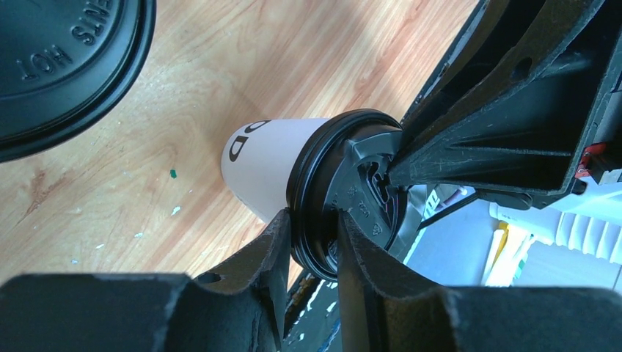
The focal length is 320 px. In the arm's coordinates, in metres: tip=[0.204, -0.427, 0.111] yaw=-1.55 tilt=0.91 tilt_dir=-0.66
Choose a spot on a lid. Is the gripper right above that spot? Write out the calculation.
Lid: at (74, 43)
Going straight down, the gripper lands at: (248, 187)
Error right in the picture ~ -0.084 m
Error up in the picture ~ 0.063 m
Picture right, in the arm's axes = (cos(yaw), sin(yaw)) = (cos(-1.55), sin(-1.55)) = (0.021, -1.000)
Picture up, in the arm's axes = (-sin(yaw), cos(yaw)) = (1.000, 0.021)
Move = error right * picture right + error up * picture up = -0.084 * (0.021, -1.000) + 0.063 * (1.000, 0.021) = (0.061, 0.085) m
Goal = tip + move = (0.204, -0.427) + (0.061, 0.085) = (0.265, -0.342) m
Length of the move = sqrt(0.061**2 + 0.085**2) = 0.105 m
Lined up (within 0.02 m)? 0.105 >= 0.02, so no
